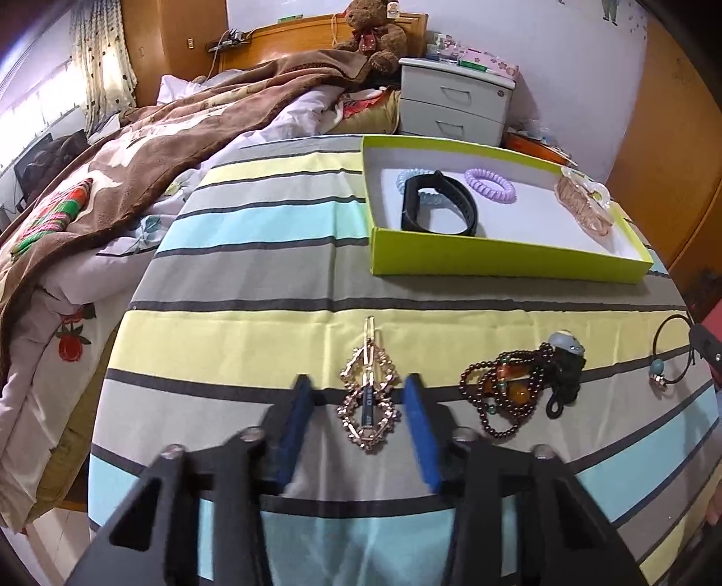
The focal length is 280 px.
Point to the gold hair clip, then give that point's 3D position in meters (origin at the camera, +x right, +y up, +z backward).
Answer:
(369, 392), at (0.006, -0.037, -0.122)

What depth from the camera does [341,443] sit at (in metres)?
0.111

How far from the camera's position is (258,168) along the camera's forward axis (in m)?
0.253

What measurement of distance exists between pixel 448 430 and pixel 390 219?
154mm

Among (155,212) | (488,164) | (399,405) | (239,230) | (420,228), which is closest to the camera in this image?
(399,405)

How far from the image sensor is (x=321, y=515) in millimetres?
92

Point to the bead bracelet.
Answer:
[506, 397]

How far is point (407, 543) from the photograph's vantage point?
0.084 metres

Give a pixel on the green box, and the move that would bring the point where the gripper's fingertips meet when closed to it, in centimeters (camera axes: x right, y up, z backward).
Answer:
(497, 264), offset (8.6, 6.3, -2.3)

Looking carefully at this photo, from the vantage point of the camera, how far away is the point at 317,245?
17.9 centimetres

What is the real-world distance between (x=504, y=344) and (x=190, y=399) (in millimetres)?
171

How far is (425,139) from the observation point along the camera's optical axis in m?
0.223

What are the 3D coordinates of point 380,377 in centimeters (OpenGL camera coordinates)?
(1.1, -3.1, -12.8)

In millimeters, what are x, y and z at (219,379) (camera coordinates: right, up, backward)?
(-70, -35, -126)

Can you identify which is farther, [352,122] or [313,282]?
[352,122]

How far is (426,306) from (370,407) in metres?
0.065

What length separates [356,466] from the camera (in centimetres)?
10.5

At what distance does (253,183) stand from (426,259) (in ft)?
0.612

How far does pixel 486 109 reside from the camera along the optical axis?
677 millimetres
